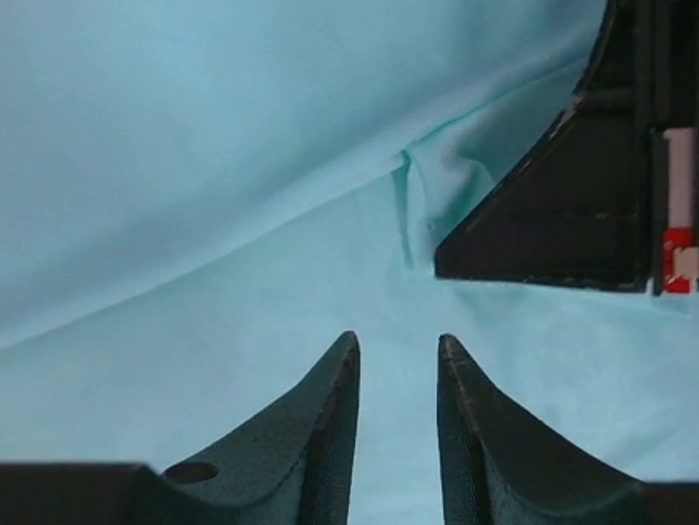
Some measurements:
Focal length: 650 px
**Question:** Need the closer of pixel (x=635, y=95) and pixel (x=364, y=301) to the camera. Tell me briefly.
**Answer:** Looks like pixel (x=635, y=95).

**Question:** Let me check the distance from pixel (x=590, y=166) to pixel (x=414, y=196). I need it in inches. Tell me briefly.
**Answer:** 3.0 inches

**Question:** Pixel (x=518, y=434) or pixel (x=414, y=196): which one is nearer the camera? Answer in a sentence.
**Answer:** Pixel (x=518, y=434) sits closer.

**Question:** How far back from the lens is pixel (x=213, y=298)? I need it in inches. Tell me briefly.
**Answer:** Depth: 9.8 inches.

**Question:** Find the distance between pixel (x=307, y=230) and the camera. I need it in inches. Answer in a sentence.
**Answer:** Its depth is about 10.0 inches.

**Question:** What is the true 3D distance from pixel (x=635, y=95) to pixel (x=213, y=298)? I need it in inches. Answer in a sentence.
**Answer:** I get 6.4 inches.

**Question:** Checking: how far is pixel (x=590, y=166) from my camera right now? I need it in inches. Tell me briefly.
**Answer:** 8.0 inches.

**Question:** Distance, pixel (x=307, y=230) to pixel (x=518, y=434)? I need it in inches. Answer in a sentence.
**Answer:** It comes to 6.8 inches.

